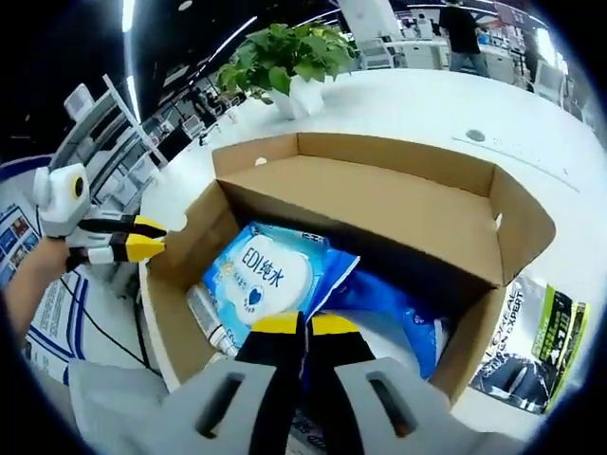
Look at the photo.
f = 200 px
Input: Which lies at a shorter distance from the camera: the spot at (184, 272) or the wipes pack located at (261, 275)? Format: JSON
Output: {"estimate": "wipes pack located at (261, 275)"}
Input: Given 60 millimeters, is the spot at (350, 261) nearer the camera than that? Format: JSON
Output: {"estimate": false}
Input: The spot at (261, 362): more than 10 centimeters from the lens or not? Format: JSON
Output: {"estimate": false}
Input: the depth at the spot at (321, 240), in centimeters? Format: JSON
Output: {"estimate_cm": 14.2}
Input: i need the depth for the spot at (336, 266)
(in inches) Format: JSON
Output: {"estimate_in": 4.7}
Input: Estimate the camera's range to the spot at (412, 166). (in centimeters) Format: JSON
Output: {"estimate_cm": 20.2}
